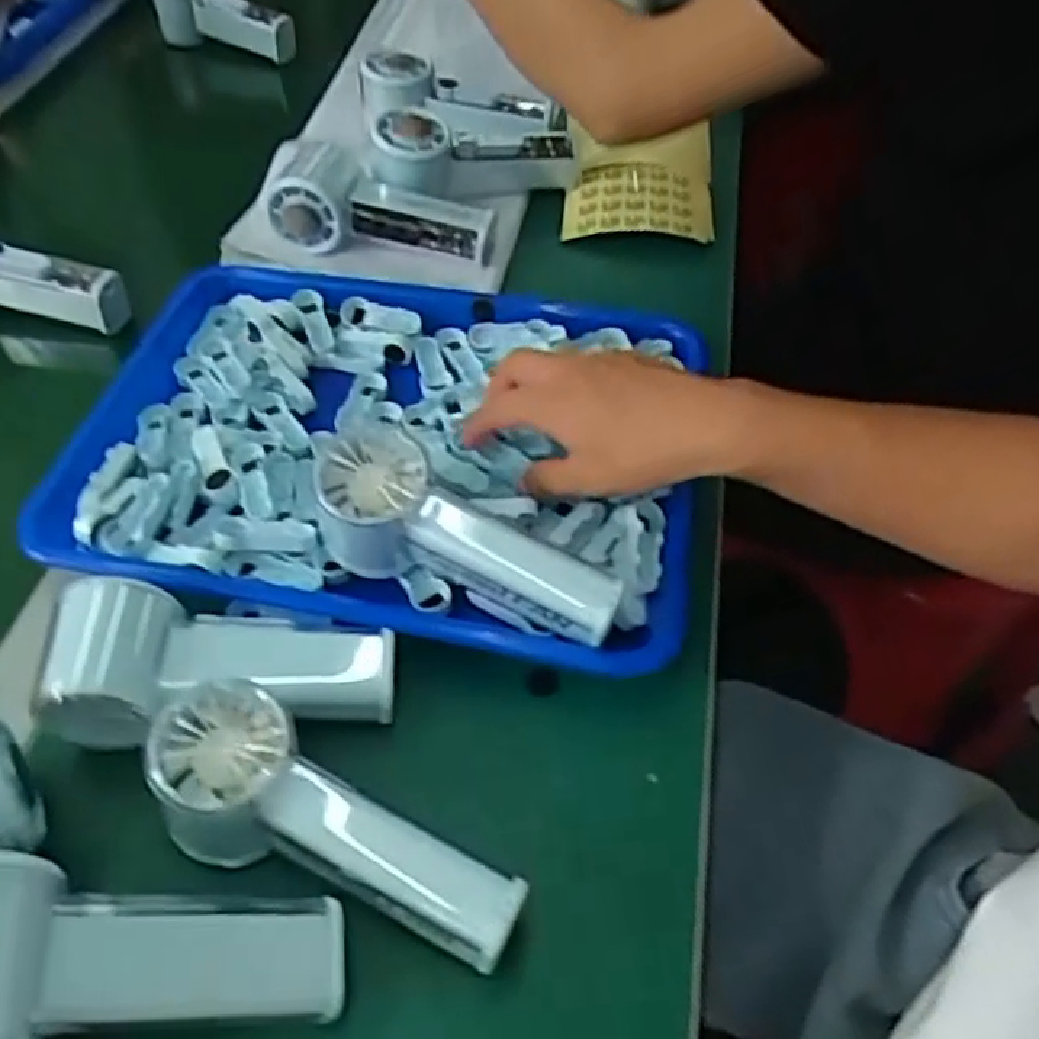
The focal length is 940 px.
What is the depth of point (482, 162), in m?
0.655
